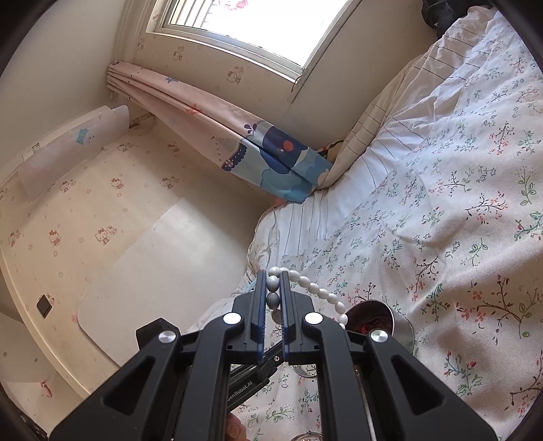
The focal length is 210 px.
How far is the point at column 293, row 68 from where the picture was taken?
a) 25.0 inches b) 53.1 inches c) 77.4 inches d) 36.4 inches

d)

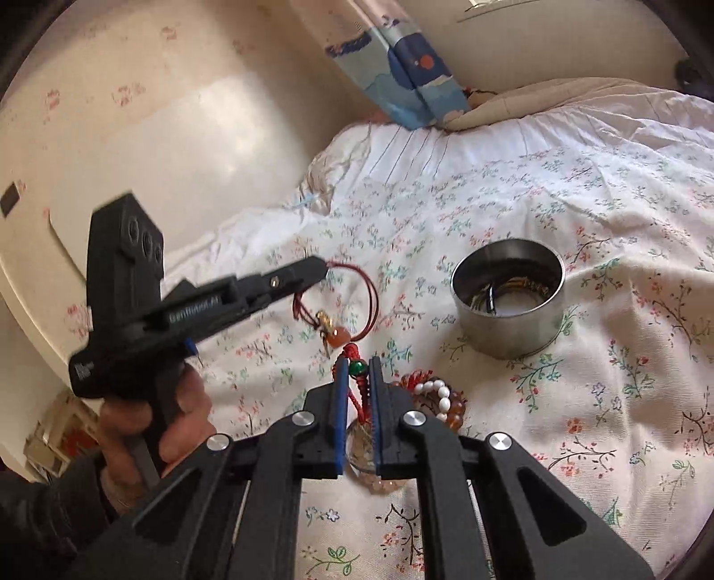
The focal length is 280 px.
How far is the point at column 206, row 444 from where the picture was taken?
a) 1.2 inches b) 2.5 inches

b)

